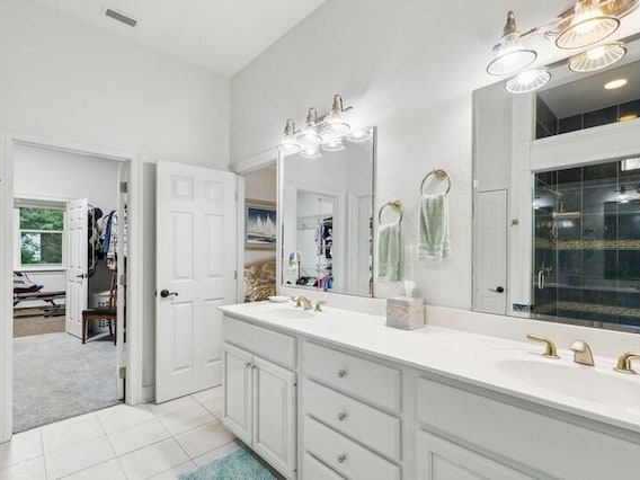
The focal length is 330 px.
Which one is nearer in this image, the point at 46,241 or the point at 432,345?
the point at 432,345

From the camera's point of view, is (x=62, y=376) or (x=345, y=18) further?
(x=62, y=376)

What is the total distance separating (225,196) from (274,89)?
42.7 inches

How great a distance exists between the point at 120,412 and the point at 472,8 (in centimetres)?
361

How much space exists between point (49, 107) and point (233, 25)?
5.02 ft

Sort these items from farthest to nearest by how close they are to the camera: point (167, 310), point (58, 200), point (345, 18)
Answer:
point (58, 200) → point (167, 310) → point (345, 18)

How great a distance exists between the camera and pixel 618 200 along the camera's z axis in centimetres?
127

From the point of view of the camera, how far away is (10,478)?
1886 mm

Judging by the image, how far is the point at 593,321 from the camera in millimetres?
1316

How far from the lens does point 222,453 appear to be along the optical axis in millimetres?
2126

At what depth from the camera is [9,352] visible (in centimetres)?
227

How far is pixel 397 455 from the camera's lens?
1266mm

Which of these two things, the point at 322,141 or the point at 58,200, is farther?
the point at 58,200

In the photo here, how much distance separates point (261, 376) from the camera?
1915 millimetres

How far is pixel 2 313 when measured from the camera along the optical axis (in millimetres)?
2230

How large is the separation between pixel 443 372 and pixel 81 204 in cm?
598

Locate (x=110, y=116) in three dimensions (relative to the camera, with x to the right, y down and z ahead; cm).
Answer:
(-173, -102, 273)

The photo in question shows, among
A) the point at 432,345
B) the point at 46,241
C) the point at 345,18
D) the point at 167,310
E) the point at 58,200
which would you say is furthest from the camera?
the point at 46,241

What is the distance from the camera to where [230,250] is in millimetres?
3282

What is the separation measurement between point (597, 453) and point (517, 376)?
0.40 meters

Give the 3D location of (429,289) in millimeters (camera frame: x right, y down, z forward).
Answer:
(597, 267, 1828)

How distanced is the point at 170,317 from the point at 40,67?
2.13 metres

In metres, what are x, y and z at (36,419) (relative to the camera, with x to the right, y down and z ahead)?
(-2.18, 1.38, 2.52)
